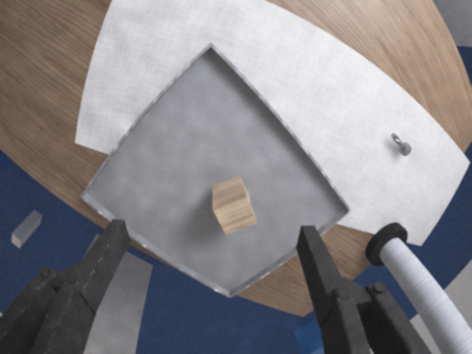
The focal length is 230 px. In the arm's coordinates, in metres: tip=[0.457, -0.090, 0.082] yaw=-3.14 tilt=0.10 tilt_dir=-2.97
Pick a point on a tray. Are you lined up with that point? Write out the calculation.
Tray: at (203, 154)
Going straight down, the gripper lands at: (210, 143)
Gap right in the image: about -0.009 m
Gap up in the image: about -0.013 m
Image right, in the arm's axes = (cos(yaw), sin(yaw)) = (cos(-3.14), sin(-3.14)) = (-1.000, -0.002)
Image up, in the arm's axes = (-sin(yaw), cos(yaw)) = (0.002, -1.000)
Move = gap right * image right + gap up * image up = -0.009 * (-1.000, -0.002) + (-0.013) * (0.002, -1.000) = (0.009, 0.013) m
New position = tip + move = (0.457, -0.090) + (0.009, 0.013) = (0.466, -0.077) m
Length of the move = sqrt(0.009^2 + 0.013^2) = 0.016 m
Lined up (within 0.02 m)? 0.016 < 0.02, so yes
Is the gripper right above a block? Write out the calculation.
Block: at (232, 206)
Going straight down, the gripper lands at: (210, 143)
Gap right in the image: about 0.020 m
Gap up in the image: about -0.049 m
Image right, in the arm's axes = (cos(yaw), sin(yaw)) = (cos(-3.14), sin(-3.14)) = (-1.000, -0.002)
Image up, in the arm's axes = (-sin(yaw), cos(yaw)) = (0.002, -1.000)
Move = gap right * image right + gap up * image up = 0.020 * (-1.000, -0.002) + (-0.049) * (0.002, -1.000) = (-0.020, 0.049) m
New position = tip + move = (0.457, -0.090) + (-0.020, 0.049) = (0.437, -0.041) m
Length of the move = sqrt((-0.020)^2 + 0.049^2) = 0.053 m
Lined up (within 0.02 m)? 0.053 >= 0.02, so no
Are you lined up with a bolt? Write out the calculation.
Bolt: at (402, 147)
Going straight down, the gripper lands at: (210, 143)
Gap right in the image: about 0.258 m
Gap up in the image: about 0.005 m
Image right, in the arm's axes = (cos(yaw), sin(yaw)) = (cos(-3.14), sin(-3.14)) = (-1.000, -0.002)
Image up, in the arm's axes = (-sin(yaw), cos(yaw)) = (0.002, -1.000)
Move = gap right * image right + gap up * image up = 0.258 * (-1.000, -0.002) + 0.005 * (0.002, -1.000) = (-0.258, -0.006) m
New position = tip + move = (0.457, -0.090) + (-0.258, -0.006) = (0.199, -0.096) m
Length of the move = sqrt((-0.258)^2 + (-0.006)^2) = 0.258 m
Lined up (within 0.02 m)? 0.258 >= 0.02, so no
